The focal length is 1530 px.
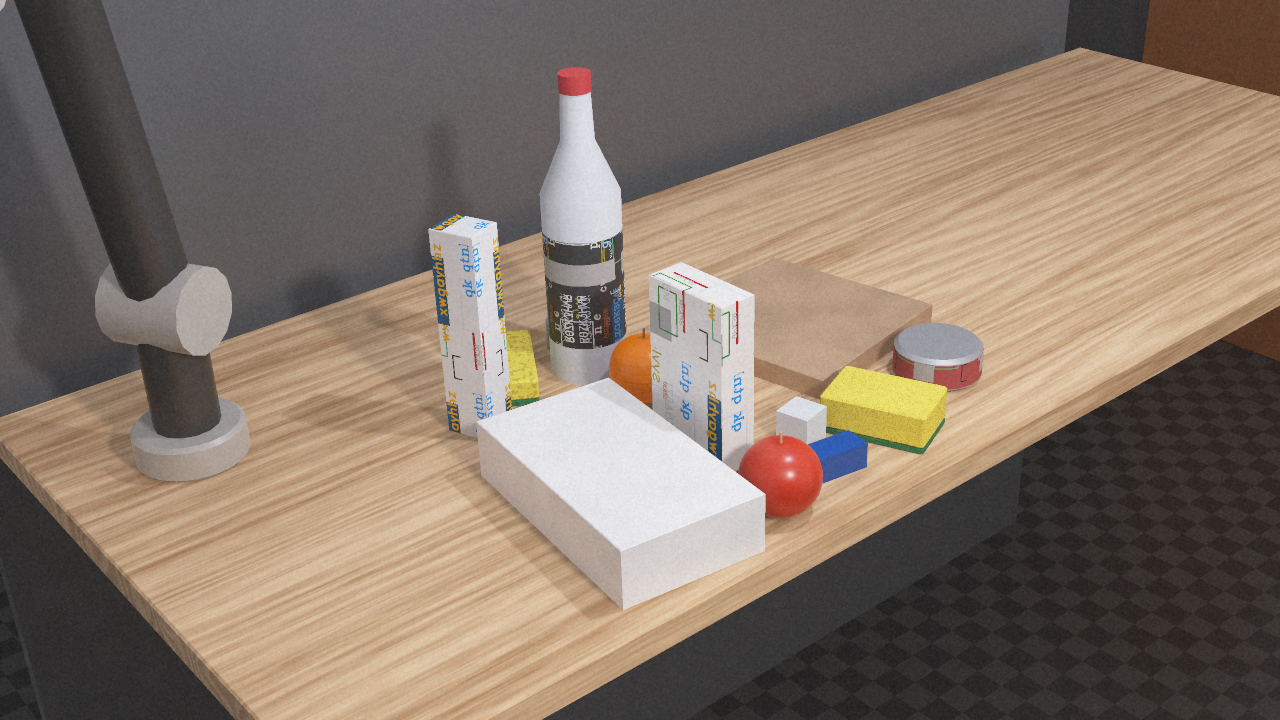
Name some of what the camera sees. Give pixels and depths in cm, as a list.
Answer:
- can (939, 355): 144.0 cm

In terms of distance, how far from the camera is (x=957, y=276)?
167.3 centimetres

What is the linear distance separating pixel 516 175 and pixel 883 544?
1102mm

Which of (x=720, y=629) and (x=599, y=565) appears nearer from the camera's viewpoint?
(x=599, y=565)

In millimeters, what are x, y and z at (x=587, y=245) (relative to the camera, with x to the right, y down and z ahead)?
(-48, -106, 1412)

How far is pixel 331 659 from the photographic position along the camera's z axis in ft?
3.696

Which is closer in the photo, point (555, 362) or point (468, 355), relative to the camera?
point (468, 355)

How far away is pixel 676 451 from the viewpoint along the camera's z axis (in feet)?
4.142

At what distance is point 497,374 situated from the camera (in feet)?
4.527

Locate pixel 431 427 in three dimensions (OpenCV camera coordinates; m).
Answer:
(-0.194, 0.063, 1.420)

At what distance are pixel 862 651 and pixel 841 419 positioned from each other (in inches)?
49.48

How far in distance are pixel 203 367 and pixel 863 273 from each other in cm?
72.7

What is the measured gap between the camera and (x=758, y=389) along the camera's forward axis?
4.805 ft

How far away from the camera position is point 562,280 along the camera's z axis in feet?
4.705

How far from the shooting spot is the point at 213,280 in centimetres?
130.9

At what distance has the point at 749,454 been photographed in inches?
49.44

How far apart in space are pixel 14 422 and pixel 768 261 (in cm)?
78.4

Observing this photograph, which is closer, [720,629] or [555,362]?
[555,362]
